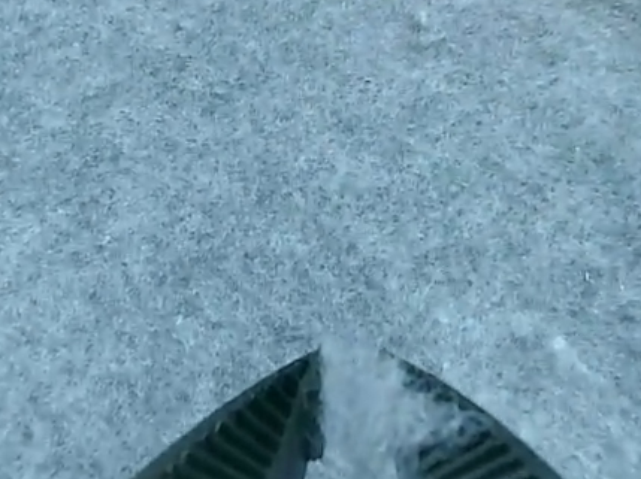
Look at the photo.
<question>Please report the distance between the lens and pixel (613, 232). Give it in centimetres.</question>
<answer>17.4 cm</answer>
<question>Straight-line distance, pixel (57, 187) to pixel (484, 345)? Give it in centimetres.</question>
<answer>13.6 cm</answer>
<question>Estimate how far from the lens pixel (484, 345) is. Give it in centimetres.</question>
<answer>16.8 cm</answer>
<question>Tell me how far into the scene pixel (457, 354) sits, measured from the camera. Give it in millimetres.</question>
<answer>169 mm</answer>
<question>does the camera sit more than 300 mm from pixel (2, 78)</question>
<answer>no</answer>
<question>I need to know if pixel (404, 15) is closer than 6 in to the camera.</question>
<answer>no</answer>
